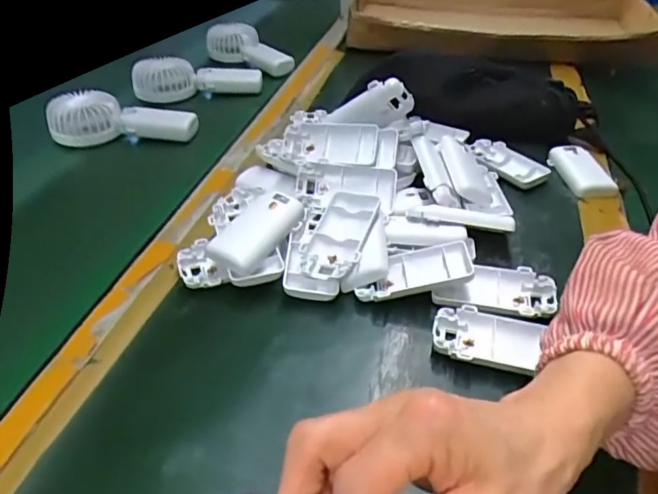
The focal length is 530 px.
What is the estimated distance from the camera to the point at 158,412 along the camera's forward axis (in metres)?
0.345

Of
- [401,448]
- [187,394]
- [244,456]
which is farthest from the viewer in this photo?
[187,394]

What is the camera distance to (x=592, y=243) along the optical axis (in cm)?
30.3

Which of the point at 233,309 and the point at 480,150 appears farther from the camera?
the point at 480,150

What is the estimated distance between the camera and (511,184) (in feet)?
1.865

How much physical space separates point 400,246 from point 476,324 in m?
0.098

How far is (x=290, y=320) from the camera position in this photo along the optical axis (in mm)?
421

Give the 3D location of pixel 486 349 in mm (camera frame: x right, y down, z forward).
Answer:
(119, 77, 404)

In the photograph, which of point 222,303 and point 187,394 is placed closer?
point 187,394

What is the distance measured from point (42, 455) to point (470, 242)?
14.07 inches

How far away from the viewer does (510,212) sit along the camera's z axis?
524 mm

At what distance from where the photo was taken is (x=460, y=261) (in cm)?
44.4

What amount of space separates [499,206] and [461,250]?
113 millimetres

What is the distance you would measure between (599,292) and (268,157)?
1.276ft

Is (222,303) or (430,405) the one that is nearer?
(430,405)

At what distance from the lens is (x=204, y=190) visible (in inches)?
22.66

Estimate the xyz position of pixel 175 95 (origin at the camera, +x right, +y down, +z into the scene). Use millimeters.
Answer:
(-240, -236, 834)

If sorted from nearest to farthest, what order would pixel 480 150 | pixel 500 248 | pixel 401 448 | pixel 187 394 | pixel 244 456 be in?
pixel 401 448, pixel 244 456, pixel 187 394, pixel 500 248, pixel 480 150

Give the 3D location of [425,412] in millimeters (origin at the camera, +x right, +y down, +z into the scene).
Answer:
(37, 63, 202)

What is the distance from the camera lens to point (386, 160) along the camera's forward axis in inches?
22.26

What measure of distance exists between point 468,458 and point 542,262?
316mm

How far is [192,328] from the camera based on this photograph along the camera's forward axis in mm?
410

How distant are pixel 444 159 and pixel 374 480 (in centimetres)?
42.7
